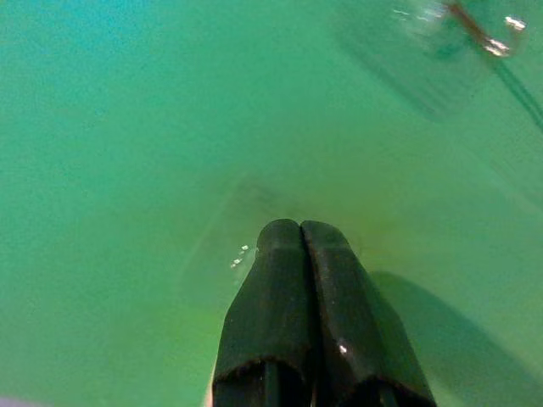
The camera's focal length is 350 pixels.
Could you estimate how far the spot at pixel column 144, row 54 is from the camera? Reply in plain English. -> Around 4.0 inches.
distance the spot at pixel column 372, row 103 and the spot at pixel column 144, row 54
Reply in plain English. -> It's about 2.7 inches.
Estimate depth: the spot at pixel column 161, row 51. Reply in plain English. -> The depth is 4.0 inches.
